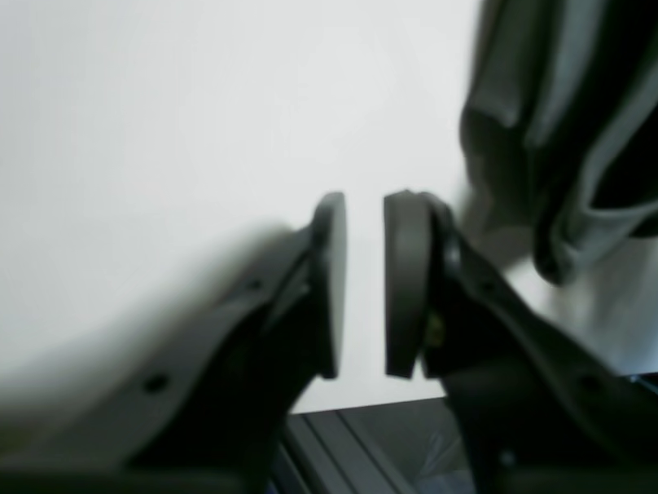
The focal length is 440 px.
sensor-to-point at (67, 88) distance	10 cm
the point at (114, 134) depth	11 cm
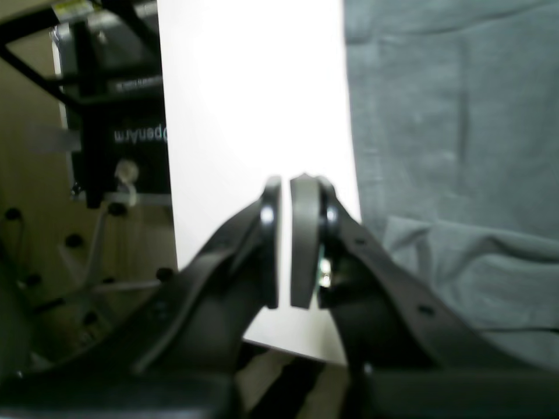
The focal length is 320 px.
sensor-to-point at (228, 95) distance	25 cm
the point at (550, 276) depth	17 cm
